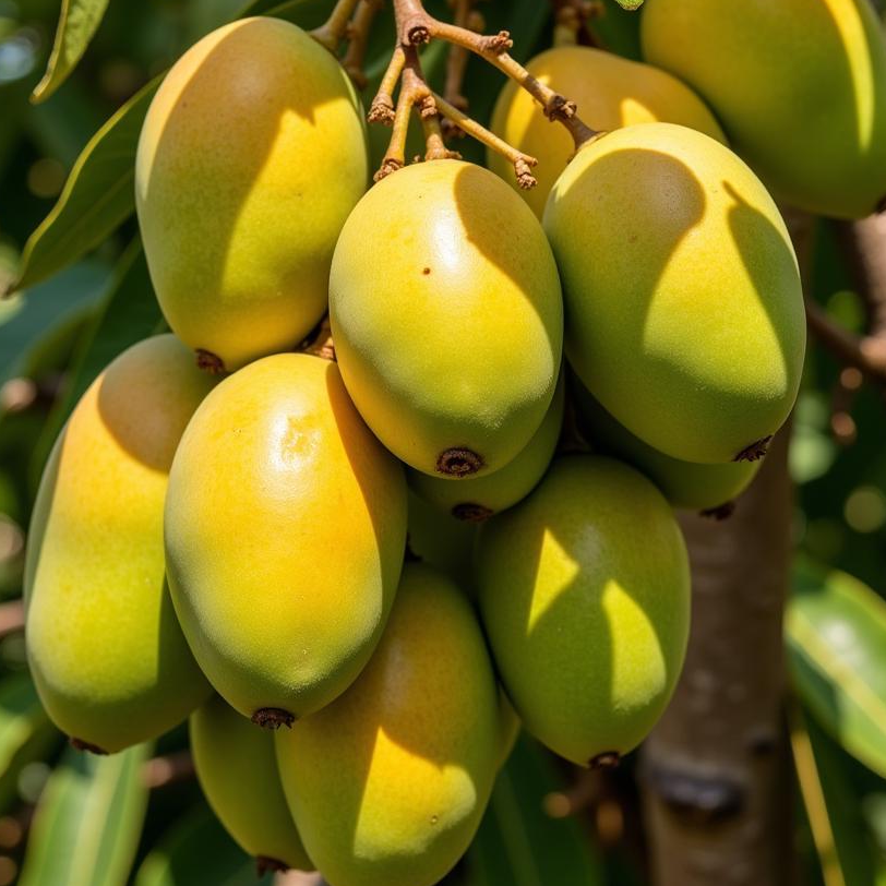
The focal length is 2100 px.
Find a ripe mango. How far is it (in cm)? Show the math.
Pixel: (115, 558)
Endpoints: (97, 749), (138, 344)
Size in the image = √((138 - 97)² + (749 - 344)²) = 407 px
Real size ≈ 11.2 cm
Distance from the camera = focal length · real size / size in the image = 2100 · 11.2 / 407 = 57.8 cm
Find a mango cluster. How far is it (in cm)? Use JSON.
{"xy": [442, 408], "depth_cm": 52.2}
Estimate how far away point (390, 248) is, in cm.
52.5
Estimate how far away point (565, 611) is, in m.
0.551
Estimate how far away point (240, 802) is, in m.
0.590
